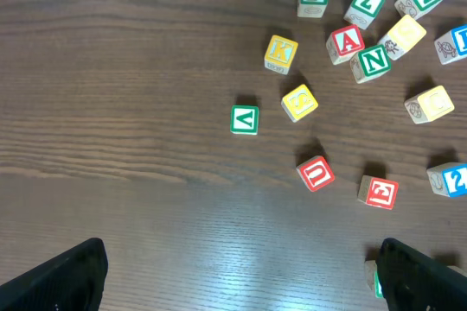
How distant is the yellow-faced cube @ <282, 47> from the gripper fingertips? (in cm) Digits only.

27

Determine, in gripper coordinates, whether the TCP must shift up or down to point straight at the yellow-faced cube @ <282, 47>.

up

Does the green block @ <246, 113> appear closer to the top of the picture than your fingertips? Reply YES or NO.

YES

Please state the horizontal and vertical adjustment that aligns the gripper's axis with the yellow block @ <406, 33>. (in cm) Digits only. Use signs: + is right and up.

18, 6

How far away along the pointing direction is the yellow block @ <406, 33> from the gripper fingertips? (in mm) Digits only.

258

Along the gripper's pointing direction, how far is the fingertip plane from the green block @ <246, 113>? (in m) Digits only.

0.24

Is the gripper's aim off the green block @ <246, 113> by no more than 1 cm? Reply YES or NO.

NO

